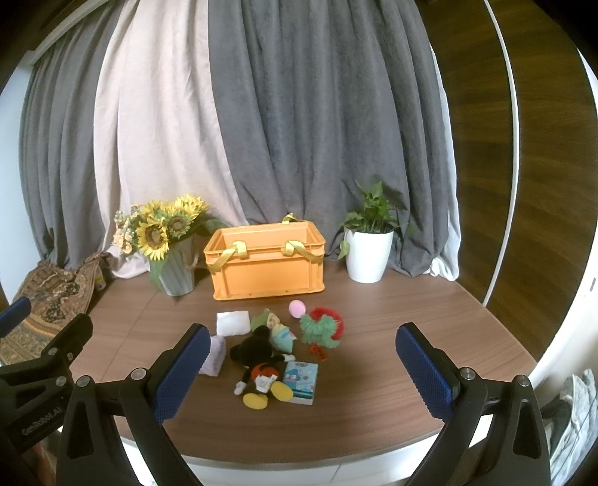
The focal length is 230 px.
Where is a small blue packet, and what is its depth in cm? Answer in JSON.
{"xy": [303, 381], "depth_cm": 32.3}
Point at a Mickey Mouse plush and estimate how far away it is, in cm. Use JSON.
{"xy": [258, 359], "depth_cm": 35.5}
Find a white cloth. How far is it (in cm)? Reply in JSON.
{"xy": [233, 322], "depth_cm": 48.9}
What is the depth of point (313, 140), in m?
0.594
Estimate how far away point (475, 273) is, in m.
0.532
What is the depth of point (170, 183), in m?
0.602
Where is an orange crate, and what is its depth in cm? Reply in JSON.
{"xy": [267, 264], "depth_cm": 55.0}
